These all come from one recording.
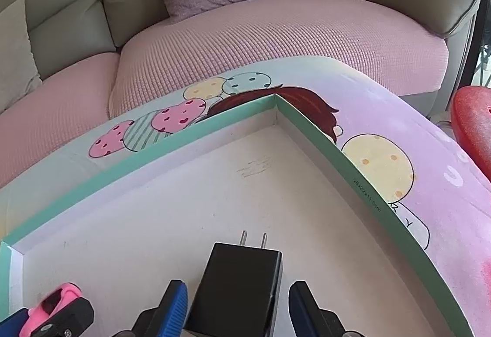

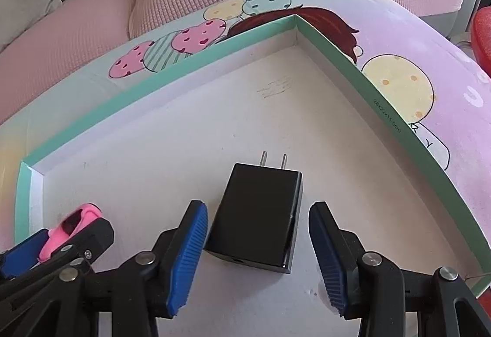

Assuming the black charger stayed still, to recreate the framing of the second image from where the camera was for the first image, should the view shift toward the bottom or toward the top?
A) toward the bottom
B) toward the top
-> A) toward the bottom
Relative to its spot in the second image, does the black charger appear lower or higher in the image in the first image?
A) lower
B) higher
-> A) lower
